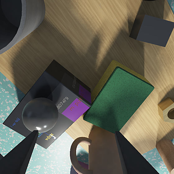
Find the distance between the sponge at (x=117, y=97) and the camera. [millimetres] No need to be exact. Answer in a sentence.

That's 216 mm.

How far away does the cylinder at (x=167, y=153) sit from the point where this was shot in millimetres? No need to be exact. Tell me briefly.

Looks like 277 mm.

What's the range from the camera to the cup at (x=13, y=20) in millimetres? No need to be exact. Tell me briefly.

206 mm or so.

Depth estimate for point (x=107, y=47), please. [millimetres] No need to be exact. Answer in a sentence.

It's 226 mm away.

